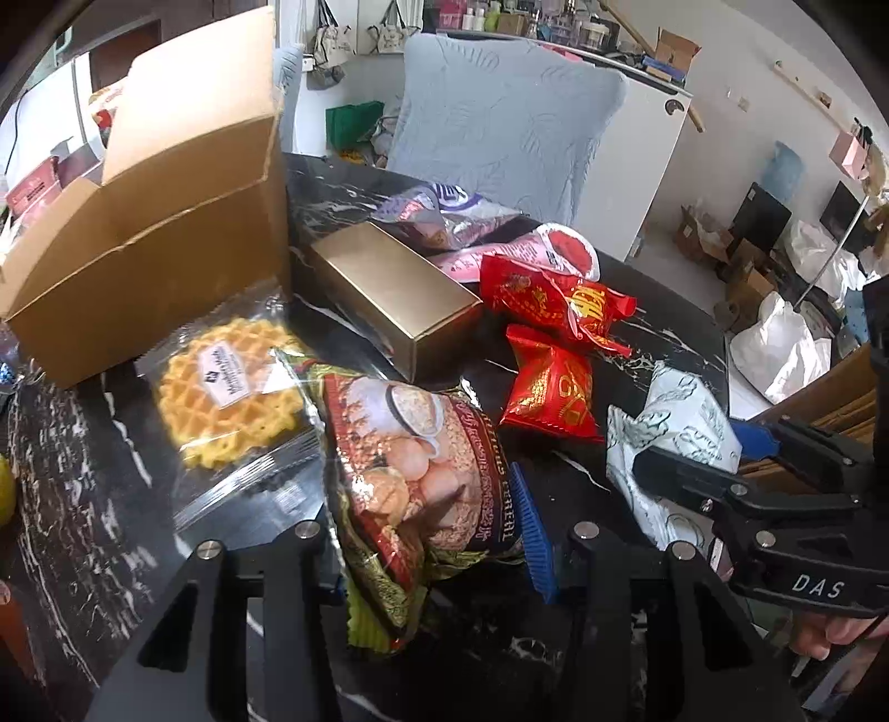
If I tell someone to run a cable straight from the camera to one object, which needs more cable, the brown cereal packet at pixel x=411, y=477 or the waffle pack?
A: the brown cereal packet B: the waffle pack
B: the waffle pack

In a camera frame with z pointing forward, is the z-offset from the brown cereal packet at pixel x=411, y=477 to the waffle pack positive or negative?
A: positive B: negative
A: positive

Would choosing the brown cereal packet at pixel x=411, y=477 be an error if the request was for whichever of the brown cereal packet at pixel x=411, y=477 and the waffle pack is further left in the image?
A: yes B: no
A: yes

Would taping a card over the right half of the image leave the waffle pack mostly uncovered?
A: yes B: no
A: yes

